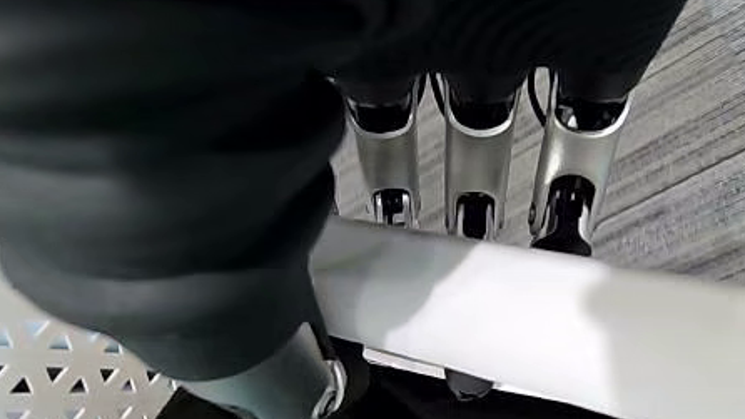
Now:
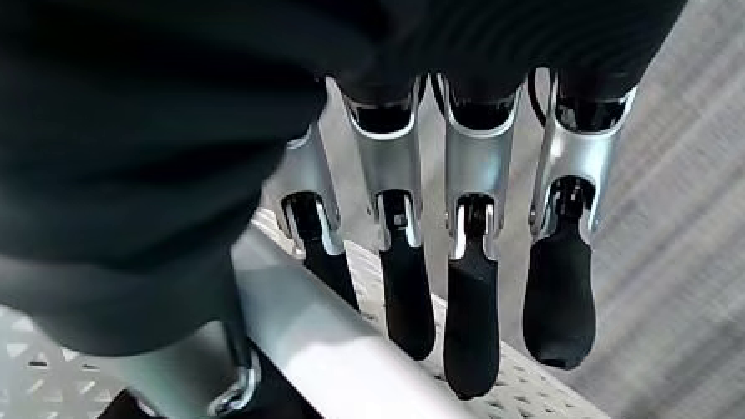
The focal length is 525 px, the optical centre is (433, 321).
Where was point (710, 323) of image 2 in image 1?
hidden
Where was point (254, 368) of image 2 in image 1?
on the gripper
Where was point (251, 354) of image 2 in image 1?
on the gripper
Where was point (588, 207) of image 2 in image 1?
on the gripper
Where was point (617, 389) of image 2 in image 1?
hidden
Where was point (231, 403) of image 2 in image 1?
on the gripper
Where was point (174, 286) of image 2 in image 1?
on the gripper
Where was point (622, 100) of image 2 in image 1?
on the gripper
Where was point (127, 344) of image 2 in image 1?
on the gripper
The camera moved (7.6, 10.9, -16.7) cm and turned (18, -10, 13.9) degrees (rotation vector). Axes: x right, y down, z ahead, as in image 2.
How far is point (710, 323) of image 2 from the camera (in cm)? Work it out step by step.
Match in image 1: hidden, so can't triangulate
Depth ~ 59.3 cm
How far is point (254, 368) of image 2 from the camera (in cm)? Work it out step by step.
Match in image 1: it moves with the camera, so can't triangulate
Depth ~ 9.8 cm
